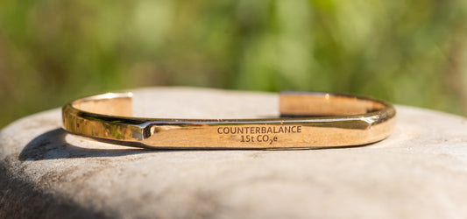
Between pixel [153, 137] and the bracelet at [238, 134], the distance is 0.6 in.
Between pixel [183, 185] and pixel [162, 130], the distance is 0.8 in.
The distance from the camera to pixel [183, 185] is 4.3 in.
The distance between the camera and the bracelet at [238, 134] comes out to 5.0 in.
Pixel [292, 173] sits 4.3 in from the camera.
